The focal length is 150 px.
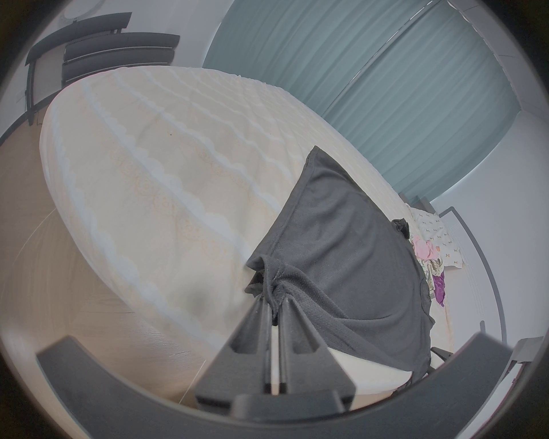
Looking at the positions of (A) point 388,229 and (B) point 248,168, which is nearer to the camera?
(B) point 248,168

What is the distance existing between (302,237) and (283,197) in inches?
2.43

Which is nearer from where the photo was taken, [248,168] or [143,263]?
[143,263]

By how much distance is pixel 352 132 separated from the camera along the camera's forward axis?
1288 millimetres

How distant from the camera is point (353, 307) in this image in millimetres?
147

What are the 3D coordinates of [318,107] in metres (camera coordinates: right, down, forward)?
(0.456, -1.137, 1.256)

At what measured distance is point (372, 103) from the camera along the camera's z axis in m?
1.034

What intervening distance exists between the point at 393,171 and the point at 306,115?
1.348 m

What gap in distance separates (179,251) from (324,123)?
112.8 centimetres

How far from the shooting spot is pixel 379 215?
38.9 cm

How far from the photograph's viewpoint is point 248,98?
1.251 feet

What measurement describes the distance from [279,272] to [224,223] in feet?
0.209

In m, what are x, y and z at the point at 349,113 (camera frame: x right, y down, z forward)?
(0.754, -1.058, 1.177)

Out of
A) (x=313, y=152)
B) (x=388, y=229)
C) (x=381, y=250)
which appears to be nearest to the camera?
(x=381, y=250)

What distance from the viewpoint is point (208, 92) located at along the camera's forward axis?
0.276m

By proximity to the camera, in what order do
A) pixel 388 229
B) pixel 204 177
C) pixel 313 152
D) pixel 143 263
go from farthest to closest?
pixel 388 229 > pixel 313 152 > pixel 204 177 > pixel 143 263

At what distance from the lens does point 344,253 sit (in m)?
0.189

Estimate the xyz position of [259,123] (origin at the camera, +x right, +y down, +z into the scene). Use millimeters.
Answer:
(-30, -212, 291)

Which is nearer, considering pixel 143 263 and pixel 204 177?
pixel 143 263

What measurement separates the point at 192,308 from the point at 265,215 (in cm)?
11.3

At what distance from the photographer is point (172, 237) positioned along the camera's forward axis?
0.100 meters

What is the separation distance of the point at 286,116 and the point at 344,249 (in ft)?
1.576

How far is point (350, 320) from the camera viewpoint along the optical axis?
131 millimetres
